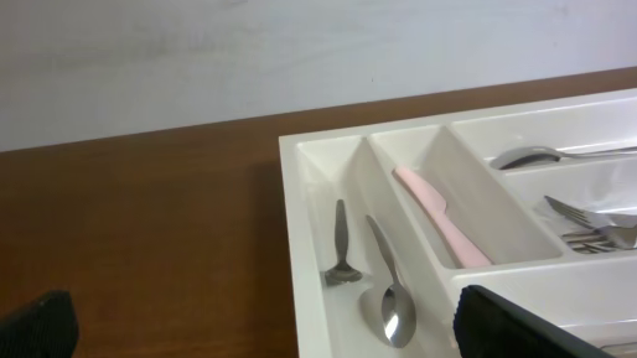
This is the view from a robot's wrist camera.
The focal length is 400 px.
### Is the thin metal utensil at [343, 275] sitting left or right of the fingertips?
The answer is right.

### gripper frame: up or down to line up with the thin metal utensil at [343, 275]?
In the tool frame, the vertical direction toward the thin metal utensil at [343, 275] is down.

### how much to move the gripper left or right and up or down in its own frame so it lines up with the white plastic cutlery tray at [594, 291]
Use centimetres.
Go 20.2 cm to the right and 10.6 cm down.

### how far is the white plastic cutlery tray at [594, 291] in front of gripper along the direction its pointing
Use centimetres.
Approx. 11.7 cm.

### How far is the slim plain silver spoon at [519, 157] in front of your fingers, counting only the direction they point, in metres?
Around 0.302 m to go.

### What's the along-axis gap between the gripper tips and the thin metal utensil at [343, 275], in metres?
About 0.173 m along the axis.

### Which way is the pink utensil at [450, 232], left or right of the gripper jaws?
The pink utensil at [450, 232]? right.

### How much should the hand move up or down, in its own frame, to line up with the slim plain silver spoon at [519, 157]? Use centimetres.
In the gripper frame, the vertical correction needed to align with the slim plain silver spoon at [519, 157] is 10.0 cm down.

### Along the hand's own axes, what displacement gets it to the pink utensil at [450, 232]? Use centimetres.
In the gripper frame, the offset from the fingertips to the pink utensil at [450, 232] is 15.0 cm to the right, 12.2 cm down and 20.3 cm forward.

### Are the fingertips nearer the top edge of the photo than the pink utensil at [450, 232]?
No.

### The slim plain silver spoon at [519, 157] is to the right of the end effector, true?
yes

